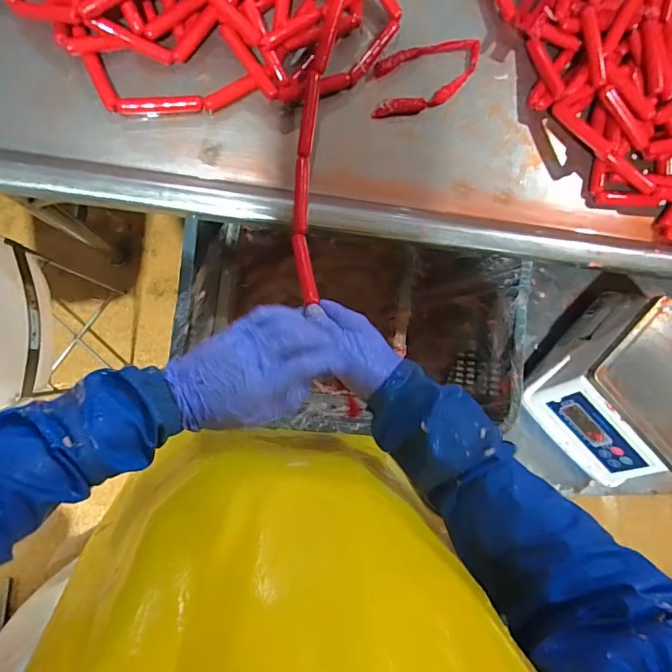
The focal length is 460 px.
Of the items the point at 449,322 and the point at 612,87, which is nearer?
the point at 612,87

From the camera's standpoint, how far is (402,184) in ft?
1.982

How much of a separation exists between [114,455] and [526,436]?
677 mm

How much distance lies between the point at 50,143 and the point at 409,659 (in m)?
0.624

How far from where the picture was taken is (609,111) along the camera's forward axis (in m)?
0.631

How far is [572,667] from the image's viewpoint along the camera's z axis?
0.300 metres

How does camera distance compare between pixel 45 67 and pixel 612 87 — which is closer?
pixel 45 67

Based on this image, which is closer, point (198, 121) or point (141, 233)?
point (198, 121)

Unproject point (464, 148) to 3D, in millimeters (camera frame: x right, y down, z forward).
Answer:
(173, -252, 625)

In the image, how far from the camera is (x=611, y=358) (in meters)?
0.680

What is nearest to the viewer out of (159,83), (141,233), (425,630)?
(425,630)

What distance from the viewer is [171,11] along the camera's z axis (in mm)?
536

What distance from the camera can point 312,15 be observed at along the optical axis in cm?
57.1

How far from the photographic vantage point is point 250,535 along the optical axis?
0.295 metres

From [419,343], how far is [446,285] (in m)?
0.136

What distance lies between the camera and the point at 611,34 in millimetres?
603

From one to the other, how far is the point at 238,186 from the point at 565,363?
566mm

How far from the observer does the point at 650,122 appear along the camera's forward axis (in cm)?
62.2

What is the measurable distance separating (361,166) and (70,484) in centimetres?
47.9

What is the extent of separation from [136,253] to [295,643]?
4.414ft

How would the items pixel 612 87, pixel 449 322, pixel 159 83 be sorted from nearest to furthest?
1. pixel 159 83
2. pixel 612 87
3. pixel 449 322

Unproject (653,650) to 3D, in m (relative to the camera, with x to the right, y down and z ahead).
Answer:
(0.192, 0.190, 0.283)

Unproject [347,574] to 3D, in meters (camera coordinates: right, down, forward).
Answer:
(0.007, 0.135, 0.262)
